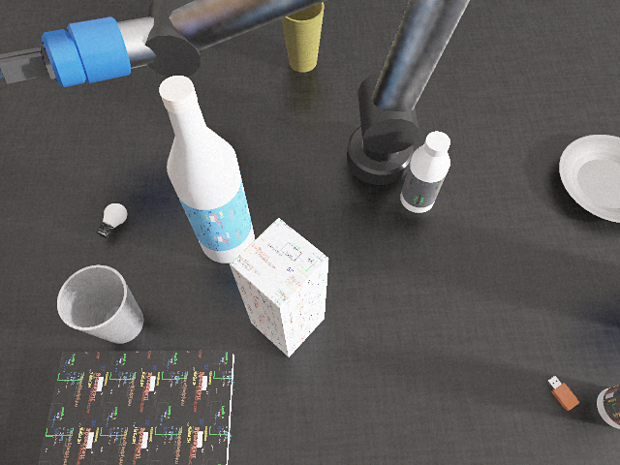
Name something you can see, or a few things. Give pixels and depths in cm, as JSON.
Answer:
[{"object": "bulb", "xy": [111, 219], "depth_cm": 69.5}, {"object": "plug", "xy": [563, 393], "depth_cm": 60.4}]

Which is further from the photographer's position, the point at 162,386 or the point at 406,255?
the point at 406,255

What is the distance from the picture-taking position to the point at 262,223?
720 millimetres

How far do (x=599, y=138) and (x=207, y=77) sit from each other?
2.079 ft

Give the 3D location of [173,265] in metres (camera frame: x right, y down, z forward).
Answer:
(-0.188, 0.046, 0.690)

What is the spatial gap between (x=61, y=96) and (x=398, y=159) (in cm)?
56.5

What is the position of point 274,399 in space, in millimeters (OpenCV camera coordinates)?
(-43, 204, 609)

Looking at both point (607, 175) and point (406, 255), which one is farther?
point (607, 175)

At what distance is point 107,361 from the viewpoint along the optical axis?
1.992 ft

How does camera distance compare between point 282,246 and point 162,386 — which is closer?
point 282,246

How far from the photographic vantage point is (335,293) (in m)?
0.67

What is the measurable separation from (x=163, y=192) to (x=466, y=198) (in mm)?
451

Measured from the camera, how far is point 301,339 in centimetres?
62.5

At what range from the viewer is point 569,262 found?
69.1 cm

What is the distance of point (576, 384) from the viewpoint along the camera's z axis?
61.6 centimetres

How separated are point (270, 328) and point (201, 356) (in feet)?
0.34

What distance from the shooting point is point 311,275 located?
473 mm

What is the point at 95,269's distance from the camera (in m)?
0.58
